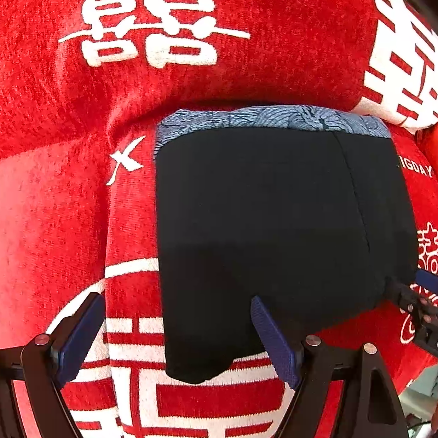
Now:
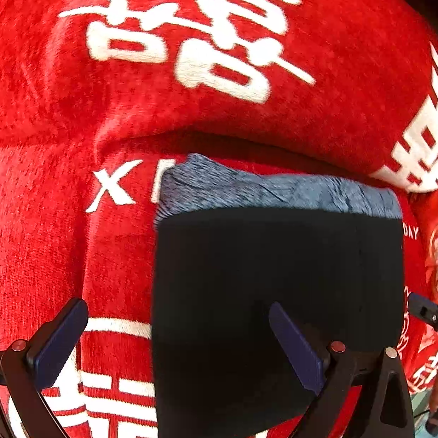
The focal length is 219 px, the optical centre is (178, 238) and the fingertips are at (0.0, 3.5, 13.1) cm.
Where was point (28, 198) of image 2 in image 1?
[57, 179]
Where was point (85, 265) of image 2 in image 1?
[108, 224]
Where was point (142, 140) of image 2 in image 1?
[142, 121]
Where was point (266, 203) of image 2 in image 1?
[235, 123]
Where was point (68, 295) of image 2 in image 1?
[94, 250]
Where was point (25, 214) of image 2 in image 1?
[56, 191]
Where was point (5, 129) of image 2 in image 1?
[33, 132]
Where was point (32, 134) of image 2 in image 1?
[55, 133]
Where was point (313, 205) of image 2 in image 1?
[283, 124]
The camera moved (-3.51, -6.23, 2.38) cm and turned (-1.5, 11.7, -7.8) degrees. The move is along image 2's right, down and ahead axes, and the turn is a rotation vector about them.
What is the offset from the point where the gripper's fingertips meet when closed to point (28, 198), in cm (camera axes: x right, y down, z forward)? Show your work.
Match in image 1: (57, 179)
Lens distortion: too large to triangulate
Depth: about 17.7 cm
Right of the camera: about -14.9 cm
Down from the camera: about -3.9 cm
Offset = (right, down, depth) - fingertips = (-14.9, -3.9, 17.7) - (0.0, 3.5, 13.1) = (-14.9, -7.4, 4.6) cm
Between the fingers? no
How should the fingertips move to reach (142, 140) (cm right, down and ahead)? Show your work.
Match in image 1: (142, 121)
Lens distortion: too large to triangulate
Depth: about 20.4 cm
Right of the camera: about -3.7 cm
Down from the camera: about -9.9 cm
Offset = (right, down, depth) - fingertips = (-3.7, -9.9, 20.4) - (0.0, 3.5, 13.1) = (-3.7, -13.4, 7.3) cm
Between the fingers? no
